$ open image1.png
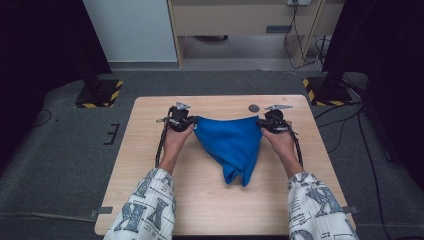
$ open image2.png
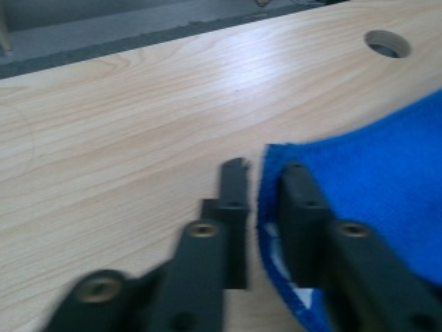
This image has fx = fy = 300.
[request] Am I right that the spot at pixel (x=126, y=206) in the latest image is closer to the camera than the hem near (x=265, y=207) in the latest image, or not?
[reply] no
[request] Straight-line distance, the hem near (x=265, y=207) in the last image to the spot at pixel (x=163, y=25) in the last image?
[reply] about 139.9 cm
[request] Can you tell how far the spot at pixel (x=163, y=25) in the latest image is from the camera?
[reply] about 132.0 cm
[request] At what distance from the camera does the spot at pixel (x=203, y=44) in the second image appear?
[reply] about 28.4 cm
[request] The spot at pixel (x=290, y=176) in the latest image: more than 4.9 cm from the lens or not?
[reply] yes
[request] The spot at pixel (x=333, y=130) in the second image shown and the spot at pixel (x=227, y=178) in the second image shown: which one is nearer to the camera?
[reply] the spot at pixel (x=227, y=178) in the second image shown
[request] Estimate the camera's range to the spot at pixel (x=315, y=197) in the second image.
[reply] about 7.9 cm
